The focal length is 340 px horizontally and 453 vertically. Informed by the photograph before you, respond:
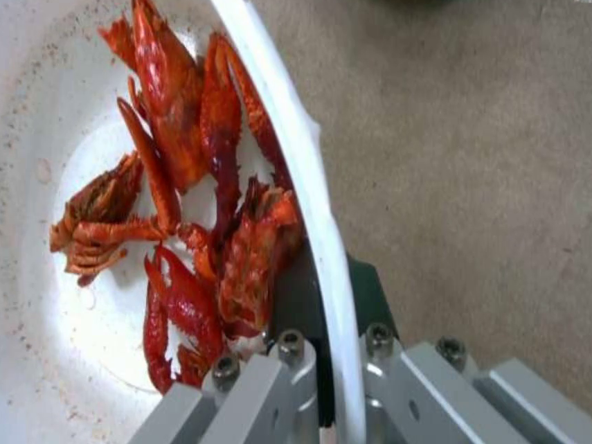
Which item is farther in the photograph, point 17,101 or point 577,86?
point 577,86

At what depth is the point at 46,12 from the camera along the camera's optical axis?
0.16 meters

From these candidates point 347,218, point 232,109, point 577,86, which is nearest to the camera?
point 232,109

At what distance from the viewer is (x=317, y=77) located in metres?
0.77

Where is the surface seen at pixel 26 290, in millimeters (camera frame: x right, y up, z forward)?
(-155, -30, 192)

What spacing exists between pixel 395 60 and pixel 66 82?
2.128 ft

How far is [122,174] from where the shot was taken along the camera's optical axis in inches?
6.60

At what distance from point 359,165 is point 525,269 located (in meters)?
0.35

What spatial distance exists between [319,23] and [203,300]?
2.311 feet

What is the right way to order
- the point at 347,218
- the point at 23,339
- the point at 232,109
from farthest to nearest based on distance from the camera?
the point at 347,218 → the point at 23,339 → the point at 232,109

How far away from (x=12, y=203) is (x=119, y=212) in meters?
0.07

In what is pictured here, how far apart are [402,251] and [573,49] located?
0.39 m

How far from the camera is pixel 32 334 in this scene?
192 millimetres

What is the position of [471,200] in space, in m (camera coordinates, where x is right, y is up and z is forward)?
(0.344, 0.031, 0.671)

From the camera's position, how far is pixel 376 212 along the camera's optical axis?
0.75 metres

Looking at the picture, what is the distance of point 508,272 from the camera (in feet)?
2.14

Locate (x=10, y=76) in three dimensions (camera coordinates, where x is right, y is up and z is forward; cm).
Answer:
(-14.3, 5.5, 16.9)

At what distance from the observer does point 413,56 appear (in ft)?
2.26

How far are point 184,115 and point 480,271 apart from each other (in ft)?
2.23

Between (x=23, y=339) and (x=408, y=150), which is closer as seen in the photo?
(x=23, y=339)

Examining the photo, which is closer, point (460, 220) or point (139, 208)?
point (139, 208)

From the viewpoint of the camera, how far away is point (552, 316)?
0.63 metres

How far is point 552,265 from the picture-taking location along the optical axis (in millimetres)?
621
